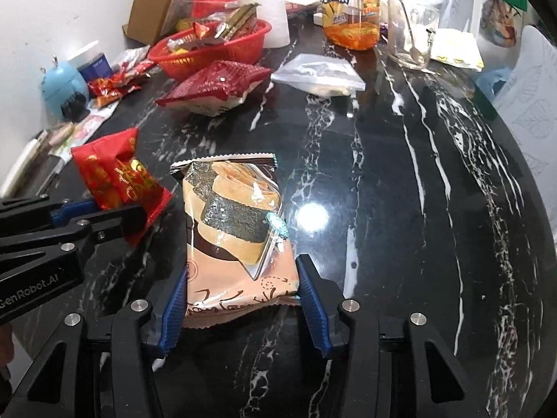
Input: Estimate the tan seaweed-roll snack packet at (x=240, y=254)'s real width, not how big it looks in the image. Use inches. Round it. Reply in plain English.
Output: To fit around the tan seaweed-roll snack packet at (x=240, y=254), the fingers should spread 2 inches.
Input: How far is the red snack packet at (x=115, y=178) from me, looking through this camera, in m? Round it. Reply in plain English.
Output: Measured from the camera, the red snack packet at (x=115, y=178) is 0.13 metres away.
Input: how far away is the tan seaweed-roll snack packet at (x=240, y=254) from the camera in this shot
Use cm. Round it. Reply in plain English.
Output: The tan seaweed-roll snack packet at (x=240, y=254) appears at a camera distance of 11 centimetres.
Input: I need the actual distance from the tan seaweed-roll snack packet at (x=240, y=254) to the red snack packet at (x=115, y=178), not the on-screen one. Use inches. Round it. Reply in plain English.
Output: The segment joining the tan seaweed-roll snack packet at (x=240, y=254) and the red snack packet at (x=115, y=178) has a length of 4 inches.
